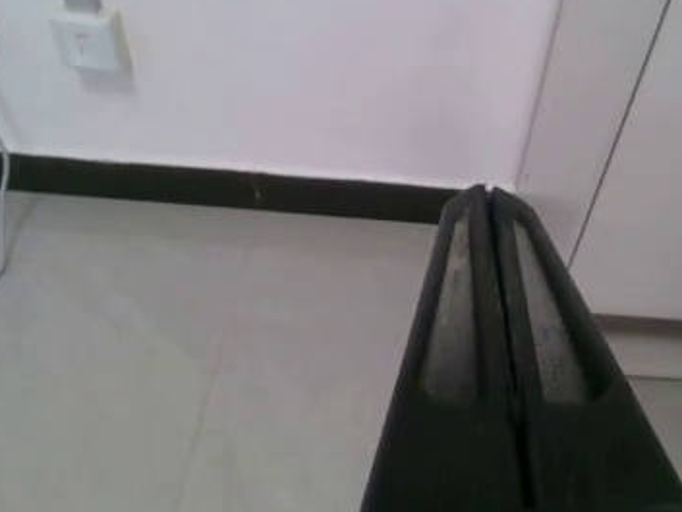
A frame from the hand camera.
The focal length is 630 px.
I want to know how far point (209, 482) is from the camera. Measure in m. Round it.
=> 0.73
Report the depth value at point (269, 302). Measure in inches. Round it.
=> 35
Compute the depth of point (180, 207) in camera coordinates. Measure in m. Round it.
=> 0.99
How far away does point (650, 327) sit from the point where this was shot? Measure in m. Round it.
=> 0.82
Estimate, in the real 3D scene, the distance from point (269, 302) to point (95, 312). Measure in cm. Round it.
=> 22
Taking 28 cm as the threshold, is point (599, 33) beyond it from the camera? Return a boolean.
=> true
